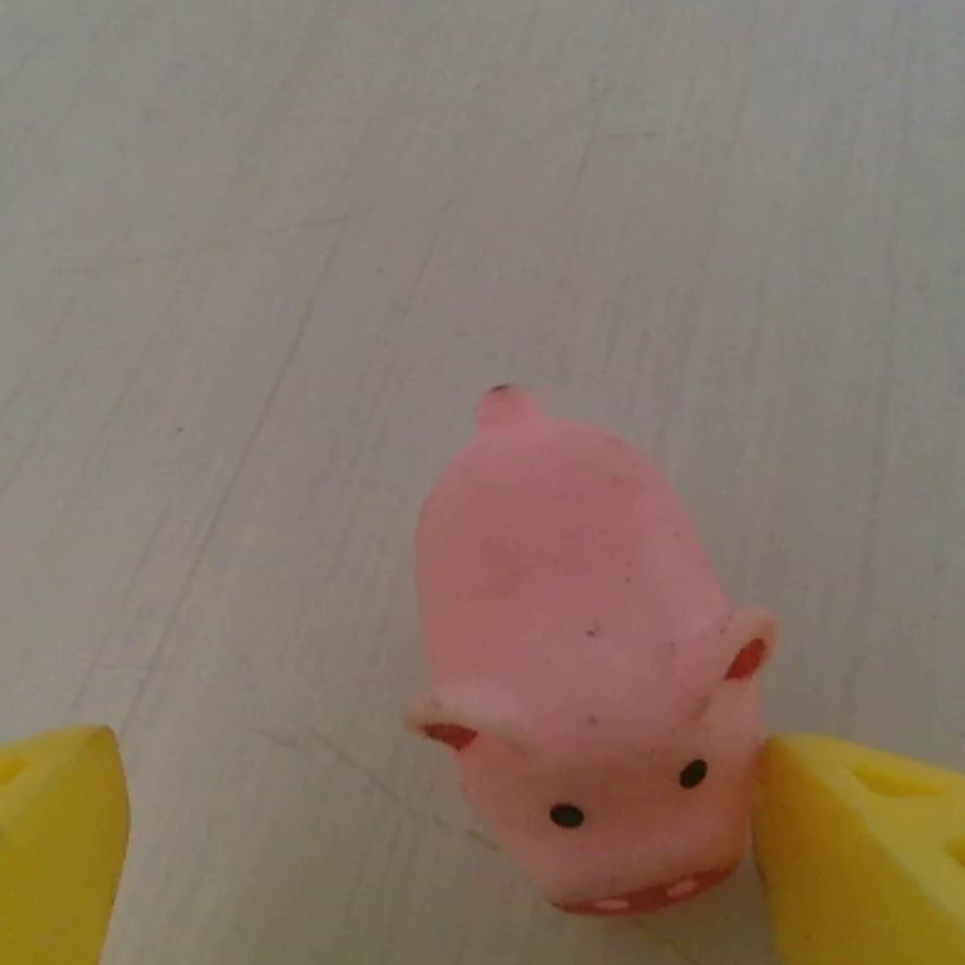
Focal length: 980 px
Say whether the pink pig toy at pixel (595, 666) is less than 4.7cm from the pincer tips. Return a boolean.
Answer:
True
